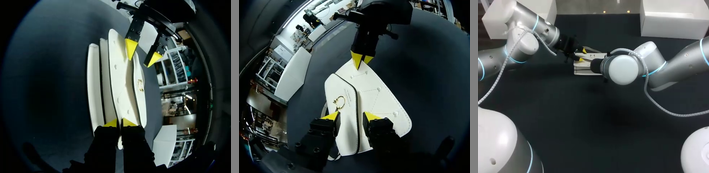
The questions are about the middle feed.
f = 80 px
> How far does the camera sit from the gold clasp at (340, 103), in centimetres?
about 15.9 cm
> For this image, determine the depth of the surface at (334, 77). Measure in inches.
about 8.3 in
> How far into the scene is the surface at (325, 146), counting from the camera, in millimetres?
about 52 mm
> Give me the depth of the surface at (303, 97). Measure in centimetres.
about 37.4 cm
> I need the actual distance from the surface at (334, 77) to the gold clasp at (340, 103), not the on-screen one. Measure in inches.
about 3.2 in
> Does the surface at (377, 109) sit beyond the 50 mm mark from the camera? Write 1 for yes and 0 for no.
1
